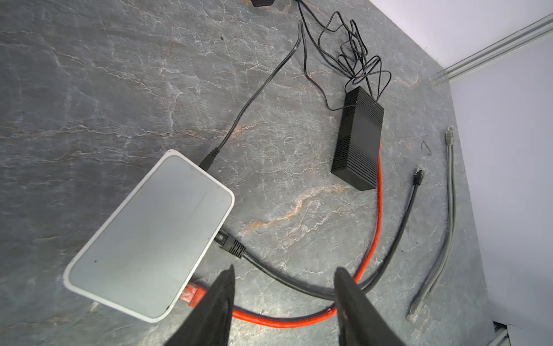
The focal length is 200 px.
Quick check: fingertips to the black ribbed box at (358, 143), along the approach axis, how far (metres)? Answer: Still 0.204 m.
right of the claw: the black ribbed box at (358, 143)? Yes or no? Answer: yes
